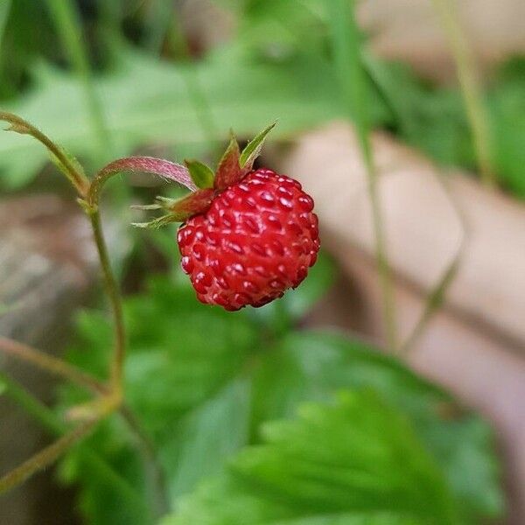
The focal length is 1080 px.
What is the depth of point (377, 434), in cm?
11.4
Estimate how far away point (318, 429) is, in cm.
11.3
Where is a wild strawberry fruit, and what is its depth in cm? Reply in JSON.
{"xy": [245, 230], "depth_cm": 7.6}
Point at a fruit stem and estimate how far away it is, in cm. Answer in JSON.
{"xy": [112, 299], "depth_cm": 8.9}
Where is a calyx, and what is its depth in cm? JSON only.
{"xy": [207, 182], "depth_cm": 7.7}
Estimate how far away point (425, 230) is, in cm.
13.3
